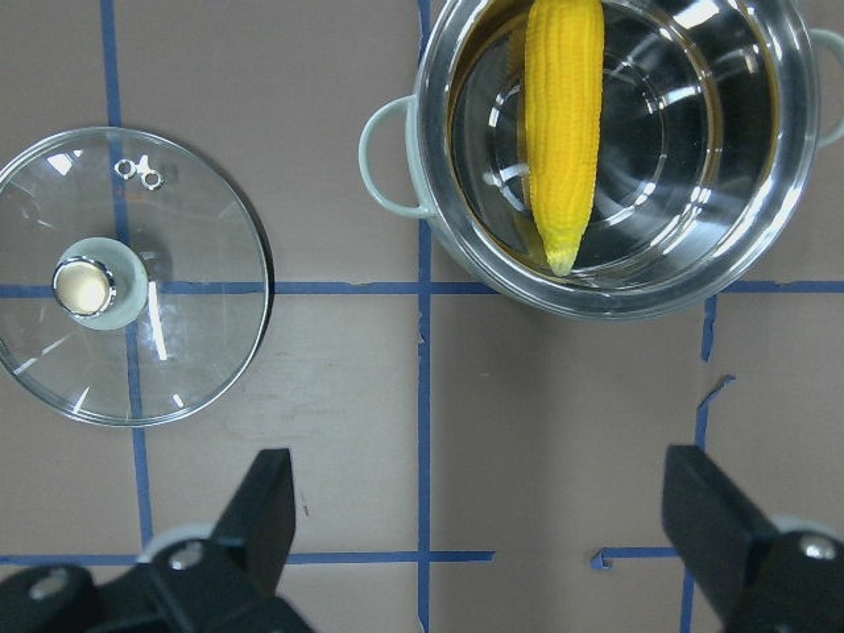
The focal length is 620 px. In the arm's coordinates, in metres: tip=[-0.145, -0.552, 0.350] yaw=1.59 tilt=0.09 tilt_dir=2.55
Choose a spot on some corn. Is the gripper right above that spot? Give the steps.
Corn: at (563, 46)
Where the gripper would land: (435, 304)
Offset right in the picture ≈ 0.080 m
Offset up in the picture ≈ 0.172 m
Picture right, in the arm's axes = (cos(yaw), sin(yaw)) = (cos(1.59), sin(1.59)) = (-0.019, 1.000)
Picture up, in the arm's axes = (-sin(yaw), cos(yaw)) = (-1.000, -0.019)
Move = offset right × picture right + offset up × picture up = 0.080 × (-0.019, 1.000) + 0.172 × (-1.000, -0.019) = (-0.174, 0.077) m
Target = tip + move = (-0.145, -0.552) + (-0.174, 0.077) = (-0.319, -0.475) m
Length of the move = √((-0.174)² + 0.077²) = 0.190 m
Lined up (within 0.02 m)? 0.190 ≥ 0.02, so no
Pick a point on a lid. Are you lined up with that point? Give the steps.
Lid: at (136, 289)
Where the gripper would land: (435, 304)
Offset right in the picture ≈ -0.224 m
Offset up in the picture ≈ 0.019 m
Picture right, in the arm's axes = (cos(yaw), sin(yaw)) = (cos(1.59), sin(1.59)) = (-0.019, 1.000)
Picture up, in the arm's axes = (-sin(yaw), cos(yaw)) = (-1.000, -0.019)
Move = offset right × picture right + offset up × picture up = -0.224 × (-0.019, 1.000) + 0.019 × (-1.000, -0.019) = (-0.015, -0.224) m
Target = tip + move = (-0.145, -0.552) + (-0.015, -0.224) = (-0.160, -0.776) m
Length of the move = √((-0.015)² + (-0.224)²) = 0.225 m
Lined up (within 0.02 m)? 0.225 ≥ 0.02, so no
